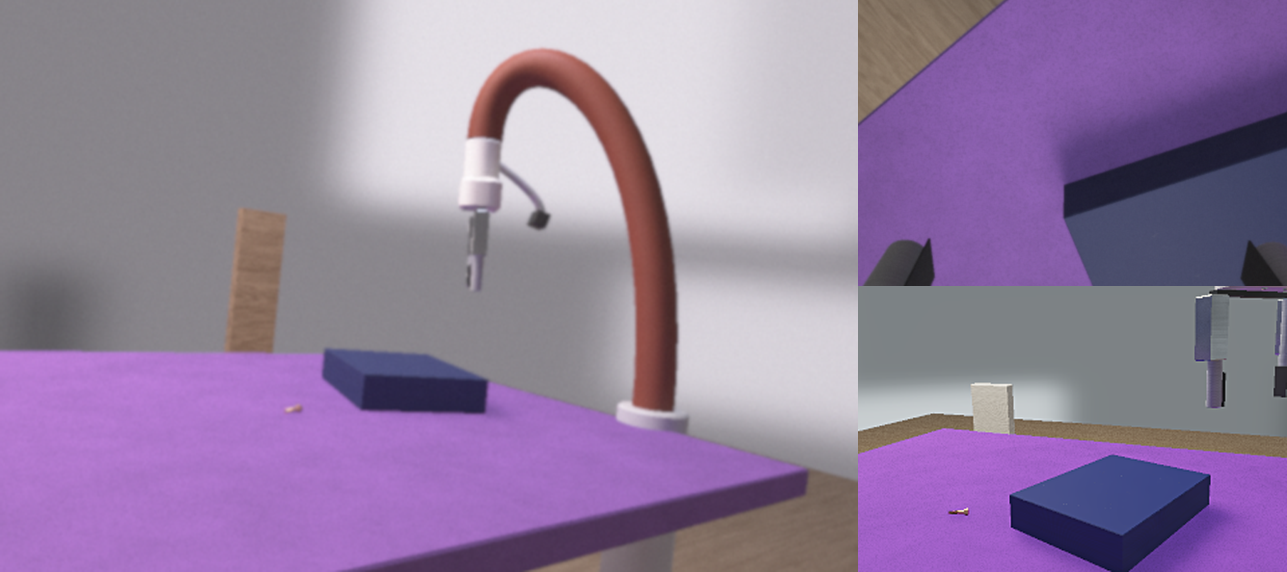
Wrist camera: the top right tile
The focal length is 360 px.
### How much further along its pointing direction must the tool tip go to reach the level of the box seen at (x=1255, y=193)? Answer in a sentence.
Measured along the approach axis, the fingertips are short of the box seen at (x=1255, y=193) by 0.102 m.

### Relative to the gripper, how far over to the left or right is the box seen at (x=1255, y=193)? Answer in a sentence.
Measured sideways from the fingers, the position of the box seen at (x=1255, y=193) is 0.113 m right.

